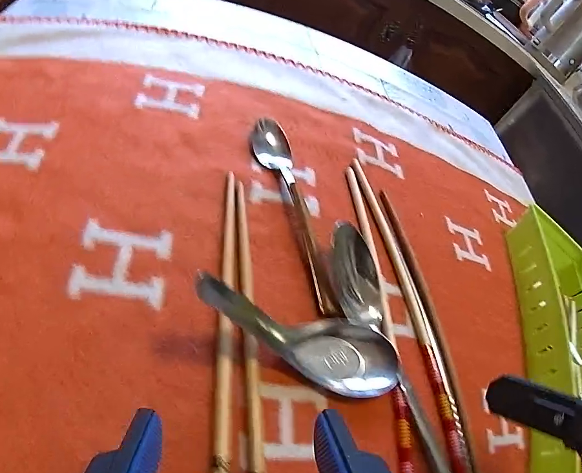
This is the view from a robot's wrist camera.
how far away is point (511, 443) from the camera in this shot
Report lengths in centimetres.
22.5
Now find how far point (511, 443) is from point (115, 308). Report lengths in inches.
10.7
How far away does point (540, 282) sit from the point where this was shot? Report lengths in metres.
0.297
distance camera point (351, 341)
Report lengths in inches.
7.9
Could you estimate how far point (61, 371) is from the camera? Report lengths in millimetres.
140
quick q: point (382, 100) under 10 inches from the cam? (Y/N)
N
